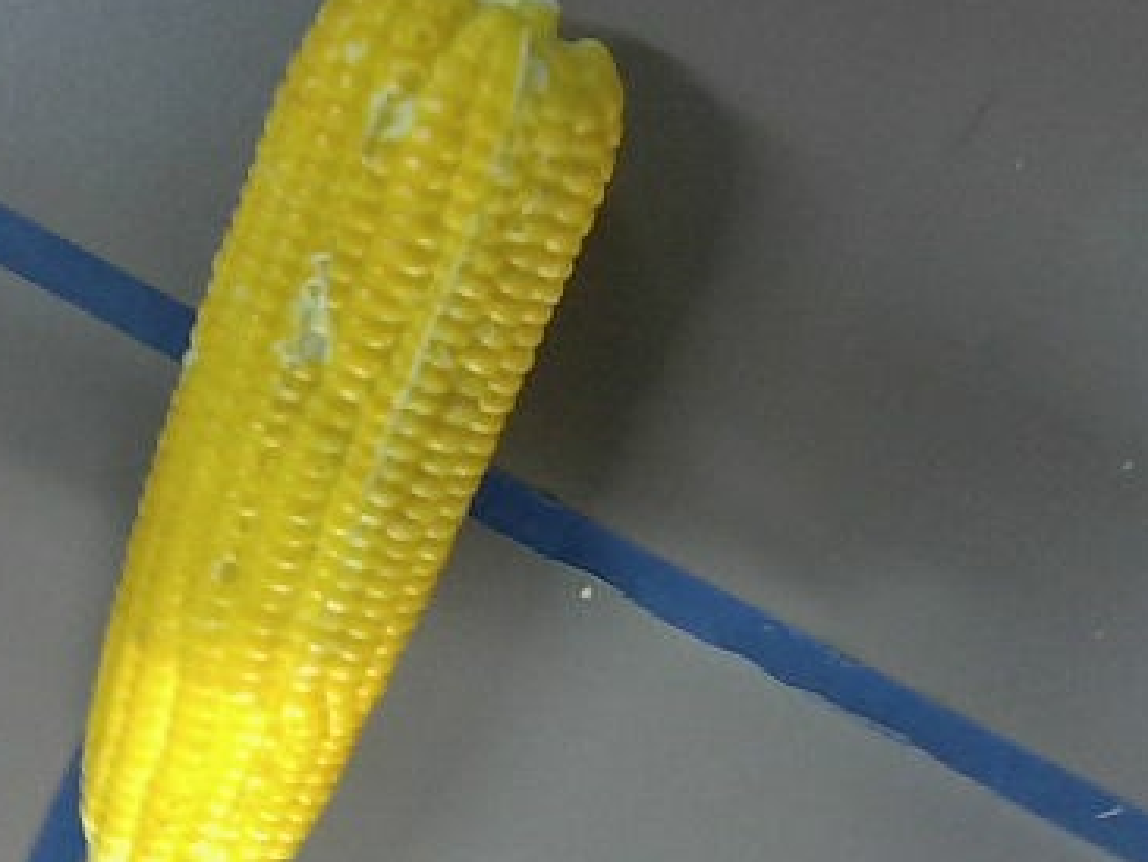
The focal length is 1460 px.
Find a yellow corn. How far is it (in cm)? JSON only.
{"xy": [438, 143], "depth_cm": 20.5}
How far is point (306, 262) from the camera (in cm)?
21.1
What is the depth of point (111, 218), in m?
0.261
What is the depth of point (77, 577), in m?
0.274
